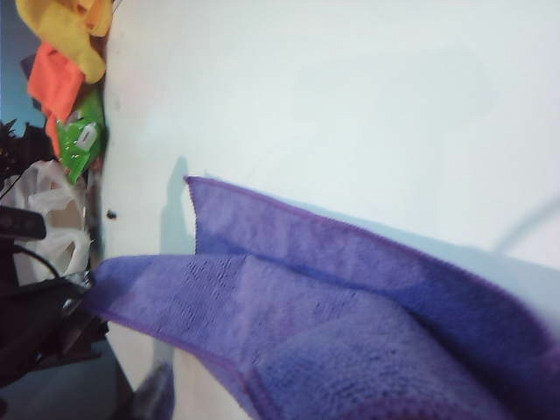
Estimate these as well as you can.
The spot at (455, 269) is less than 80mm from camera, true? Write 1 for yes and 0 for no.
0
Camera-to-spot at (446, 168) range?
144mm
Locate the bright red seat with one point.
no bright red seat in this image
